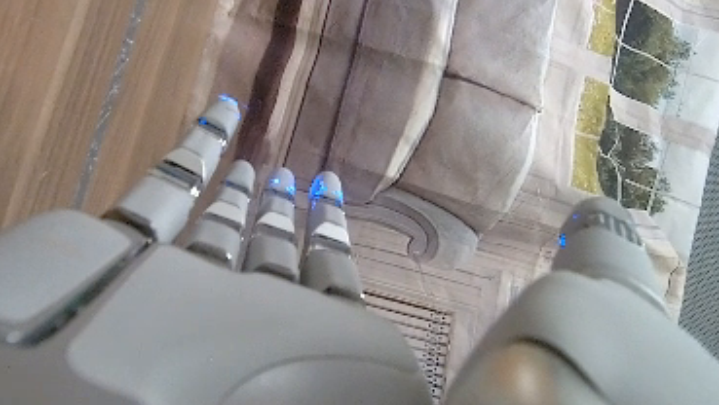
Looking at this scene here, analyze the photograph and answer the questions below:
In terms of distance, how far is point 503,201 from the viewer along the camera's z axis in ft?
1.99

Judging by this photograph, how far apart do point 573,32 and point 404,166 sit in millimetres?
312

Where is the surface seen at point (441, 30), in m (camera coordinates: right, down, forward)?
(0.104, -0.209, 0.570)

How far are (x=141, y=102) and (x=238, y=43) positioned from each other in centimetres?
21.9

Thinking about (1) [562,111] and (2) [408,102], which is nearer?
(2) [408,102]

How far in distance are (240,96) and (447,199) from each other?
0.986ft

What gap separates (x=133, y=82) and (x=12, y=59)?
0.16 metres

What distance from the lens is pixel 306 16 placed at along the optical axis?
1.848ft

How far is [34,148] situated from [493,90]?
518mm

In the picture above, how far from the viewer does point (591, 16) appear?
650 millimetres

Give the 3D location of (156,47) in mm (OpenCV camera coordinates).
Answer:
(-183, -129, 367)

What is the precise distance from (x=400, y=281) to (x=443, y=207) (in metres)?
0.12

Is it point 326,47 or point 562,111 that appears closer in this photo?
point 326,47

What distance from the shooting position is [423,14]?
57.0 centimetres

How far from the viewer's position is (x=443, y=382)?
0.64 metres

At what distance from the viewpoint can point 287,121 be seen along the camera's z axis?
1.780 ft

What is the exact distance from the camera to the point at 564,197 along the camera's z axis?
0.62 m

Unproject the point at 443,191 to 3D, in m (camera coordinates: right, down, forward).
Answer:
(0.107, -0.015, 0.589)

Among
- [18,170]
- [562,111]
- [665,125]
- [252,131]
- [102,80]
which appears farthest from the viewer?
[665,125]

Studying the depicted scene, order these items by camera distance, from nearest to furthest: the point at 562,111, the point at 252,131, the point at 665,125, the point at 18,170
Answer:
the point at 18,170
the point at 252,131
the point at 562,111
the point at 665,125

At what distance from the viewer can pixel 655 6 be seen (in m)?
0.75

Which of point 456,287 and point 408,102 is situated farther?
point 456,287

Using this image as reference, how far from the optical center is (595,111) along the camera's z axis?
64.0 cm
